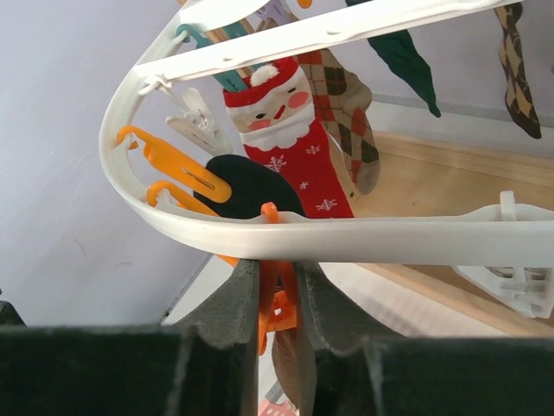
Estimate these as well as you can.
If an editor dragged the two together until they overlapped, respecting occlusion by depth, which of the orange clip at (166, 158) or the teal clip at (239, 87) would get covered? the teal clip
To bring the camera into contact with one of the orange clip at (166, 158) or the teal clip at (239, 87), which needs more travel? the teal clip
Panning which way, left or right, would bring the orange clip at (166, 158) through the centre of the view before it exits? left
